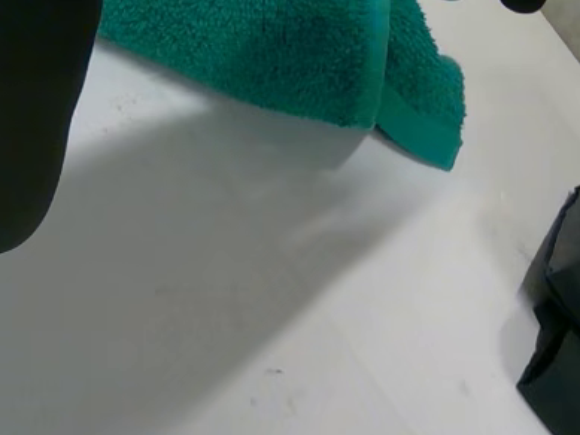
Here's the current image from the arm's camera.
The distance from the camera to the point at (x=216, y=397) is 18 centimeters.
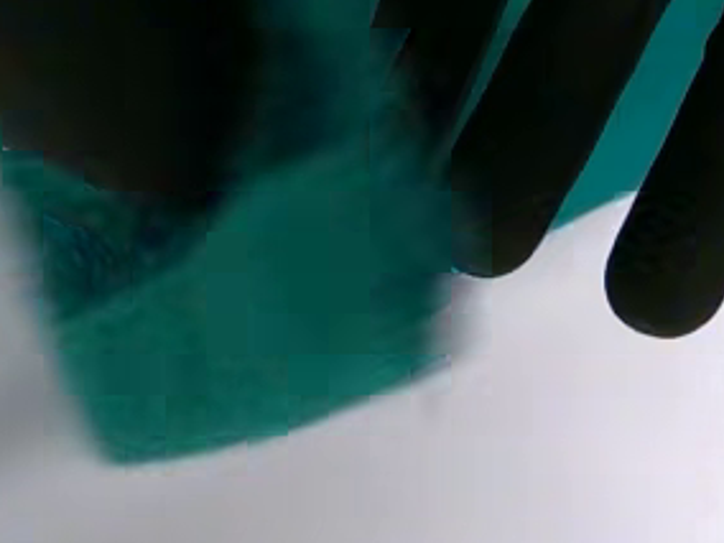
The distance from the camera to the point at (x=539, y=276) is 22 centimeters.
